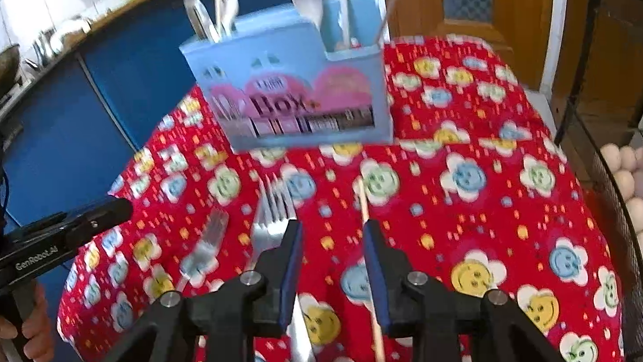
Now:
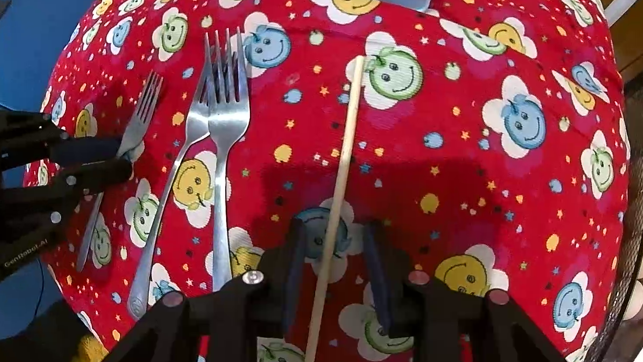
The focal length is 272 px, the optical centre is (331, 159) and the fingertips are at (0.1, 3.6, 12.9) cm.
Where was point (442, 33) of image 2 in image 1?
[403, 151]
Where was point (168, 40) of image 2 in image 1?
[224, 190]
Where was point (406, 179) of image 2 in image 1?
[407, 235]
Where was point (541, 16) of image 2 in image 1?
[465, 111]
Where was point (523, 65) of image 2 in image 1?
[456, 148]
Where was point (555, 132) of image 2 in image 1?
[493, 173]
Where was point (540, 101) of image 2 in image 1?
[474, 162]
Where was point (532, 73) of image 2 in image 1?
[464, 149]
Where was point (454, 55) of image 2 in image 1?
[413, 161]
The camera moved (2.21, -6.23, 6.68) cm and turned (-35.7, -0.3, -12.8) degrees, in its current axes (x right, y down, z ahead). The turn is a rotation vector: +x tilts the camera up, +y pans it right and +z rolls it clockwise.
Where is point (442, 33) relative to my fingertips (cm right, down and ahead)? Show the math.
In image 1: (403, 151)
Lens distortion: too large to triangulate
Depth by eye ≈ 12.2 cm
Right of the camera ≈ 5.8 cm
Down from the camera ≈ -6.5 cm
Offset = (right, down, depth) - fingertips = (5.8, -6.5, 12.2) - (0.1, 3.6, 12.9) = (5.7, -10.1, -0.7) cm
Between the fingers? no
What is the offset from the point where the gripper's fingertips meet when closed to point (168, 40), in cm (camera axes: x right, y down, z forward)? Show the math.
In image 1: (224, 190)
Lens distortion: too large to triangulate
Depth by eye ≈ 15.2 cm
Right of the camera ≈ -11.5 cm
Down from the camera ≈ -8.3 cm
Offset = (right, down, depth) - fingertips = (-11.5, -8.3, 15.2) - (0.1, 3.6, 12.9) = (-11.6, -11.9, 2.3) cm
Between the fingers? no
